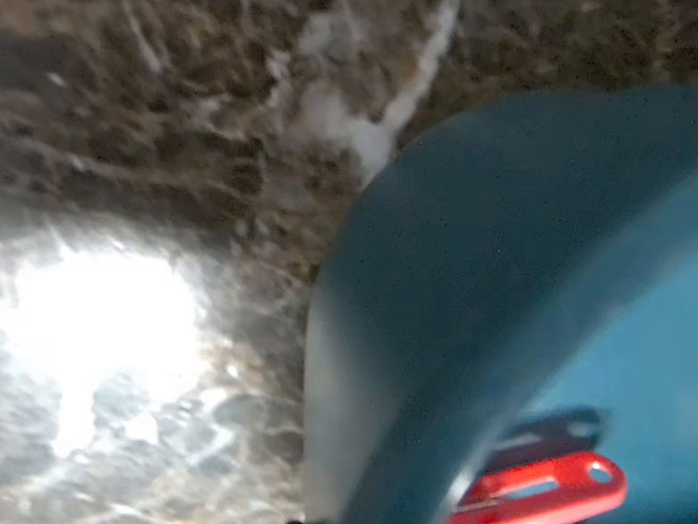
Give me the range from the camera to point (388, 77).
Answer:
108 millimeters
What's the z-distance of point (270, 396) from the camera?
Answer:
135 millimeters
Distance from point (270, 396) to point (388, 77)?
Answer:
69 millimeters
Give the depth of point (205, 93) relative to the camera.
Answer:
99 millimeters
